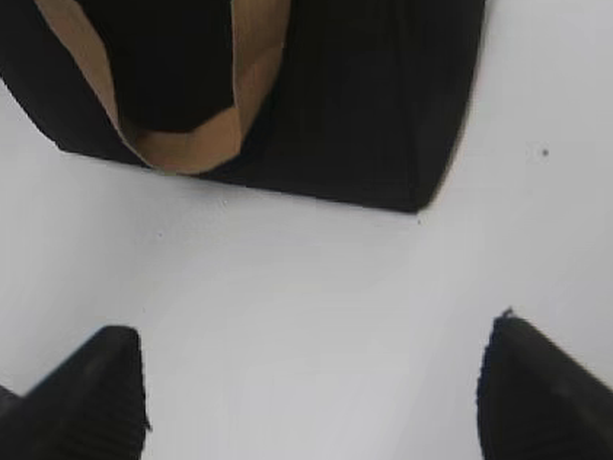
Which direction, up or down in its own view, must the hand go to point right at the bag at (345,54)? Answer in JSON.
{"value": "up"}
need to line the fingers up with the bag at (345,54), which way, left or right? Answer in JSON.
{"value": "right"}
What's the approach-axis offset to the bag at (345,54) from the fingertips, in cm? A rough figure will do. Answer in JSON.
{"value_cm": 20}
